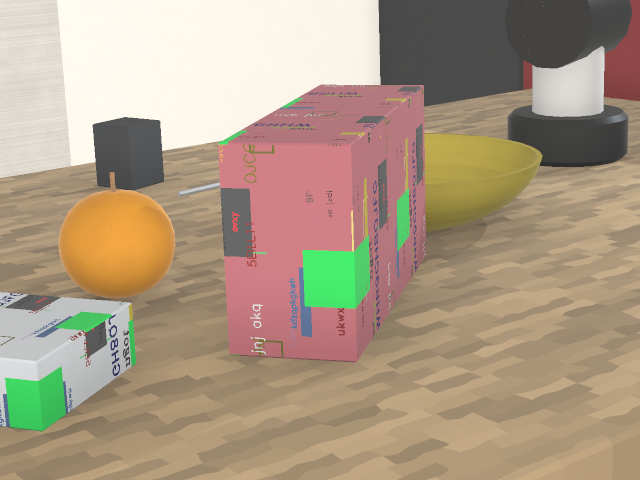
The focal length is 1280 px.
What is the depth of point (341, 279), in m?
0.553
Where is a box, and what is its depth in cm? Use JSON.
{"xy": [322, 220], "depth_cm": 54.8}
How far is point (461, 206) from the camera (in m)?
0.736
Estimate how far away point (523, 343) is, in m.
0.578
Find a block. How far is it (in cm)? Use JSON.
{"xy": [128, 152], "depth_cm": 91.1}
